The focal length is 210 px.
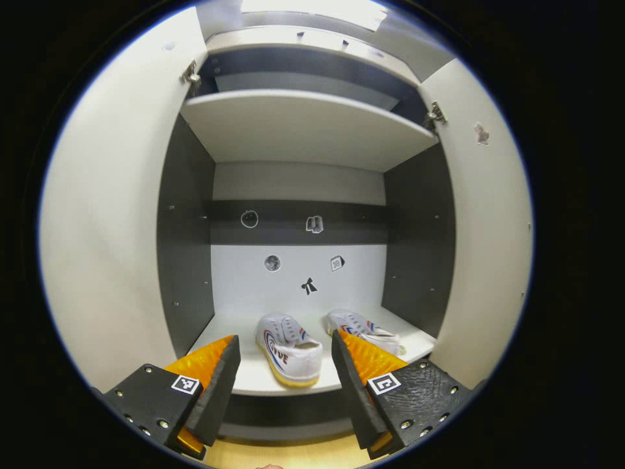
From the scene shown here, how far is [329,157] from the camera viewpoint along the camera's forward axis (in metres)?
0.482

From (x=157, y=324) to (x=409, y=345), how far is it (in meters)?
0.441

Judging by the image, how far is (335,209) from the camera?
0.533m

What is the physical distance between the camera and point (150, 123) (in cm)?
15.3

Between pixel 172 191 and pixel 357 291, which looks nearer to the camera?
pixel 172 191

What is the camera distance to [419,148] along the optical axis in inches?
15.30

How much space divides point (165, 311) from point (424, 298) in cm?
49.2

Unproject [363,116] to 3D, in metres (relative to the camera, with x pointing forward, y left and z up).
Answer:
(0.292, -0.094, 0.223)

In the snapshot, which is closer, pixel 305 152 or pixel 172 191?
pixel 172 191

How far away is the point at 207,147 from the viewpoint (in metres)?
0.369

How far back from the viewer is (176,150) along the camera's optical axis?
0.792ft

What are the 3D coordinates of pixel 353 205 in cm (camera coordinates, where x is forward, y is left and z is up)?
(54.8, -11.1, 8.8)

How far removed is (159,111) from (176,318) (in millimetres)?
337

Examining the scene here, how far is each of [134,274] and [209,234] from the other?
29.3 centimetres

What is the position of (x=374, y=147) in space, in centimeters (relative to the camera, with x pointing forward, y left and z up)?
(41.4, -14.3, 21.8)

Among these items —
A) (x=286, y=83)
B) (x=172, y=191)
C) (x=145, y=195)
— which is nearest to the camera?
(x=145, y=195)

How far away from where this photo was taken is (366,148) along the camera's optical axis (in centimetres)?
42.0

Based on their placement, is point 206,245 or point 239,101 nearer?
point 239,101

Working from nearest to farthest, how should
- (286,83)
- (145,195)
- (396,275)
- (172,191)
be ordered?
(145,195), (172,191), (286,83), (396,275)

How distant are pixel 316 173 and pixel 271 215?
17.4cm

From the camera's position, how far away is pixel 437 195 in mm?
374

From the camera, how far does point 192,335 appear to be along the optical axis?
0.957 ft

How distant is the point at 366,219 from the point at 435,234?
213 mm
